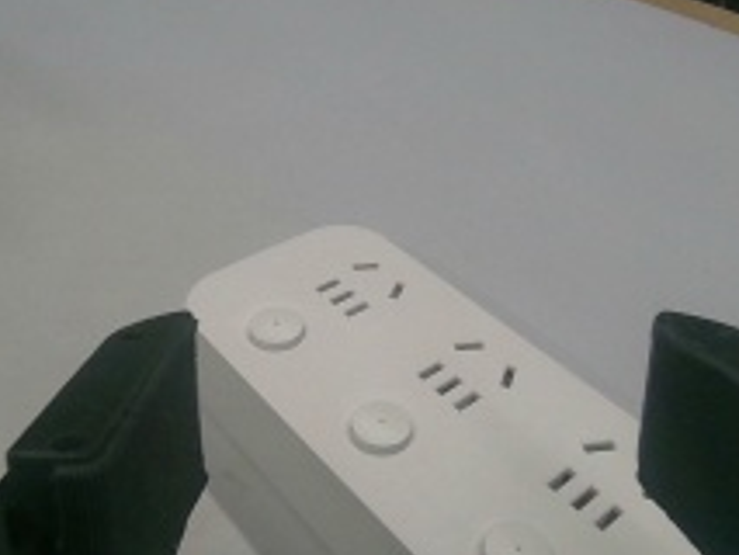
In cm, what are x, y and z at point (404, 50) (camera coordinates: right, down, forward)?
(1.9, -12.5, 42.5)

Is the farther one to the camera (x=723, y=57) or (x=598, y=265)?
(x=723, y=57)

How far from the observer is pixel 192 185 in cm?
30.5

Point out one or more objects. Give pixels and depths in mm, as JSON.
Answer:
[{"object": "strip", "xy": [438, 435], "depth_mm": 174}]

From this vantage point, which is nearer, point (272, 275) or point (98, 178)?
point (272, 275)

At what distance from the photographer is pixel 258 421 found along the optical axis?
186mm

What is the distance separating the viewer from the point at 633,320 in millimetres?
259

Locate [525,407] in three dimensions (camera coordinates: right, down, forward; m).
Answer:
(0.038, 0.032, 0.183)

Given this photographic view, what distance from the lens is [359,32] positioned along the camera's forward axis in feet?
1.440

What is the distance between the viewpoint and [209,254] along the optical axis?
0.889 ft

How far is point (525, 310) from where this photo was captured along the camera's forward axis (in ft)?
0.852

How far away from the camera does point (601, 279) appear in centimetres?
27.6

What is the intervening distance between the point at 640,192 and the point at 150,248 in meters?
0.202

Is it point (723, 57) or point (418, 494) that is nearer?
point (418, 494)

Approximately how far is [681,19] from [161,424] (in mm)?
494

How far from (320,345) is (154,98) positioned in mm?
215

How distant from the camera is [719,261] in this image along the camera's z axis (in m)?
0.290
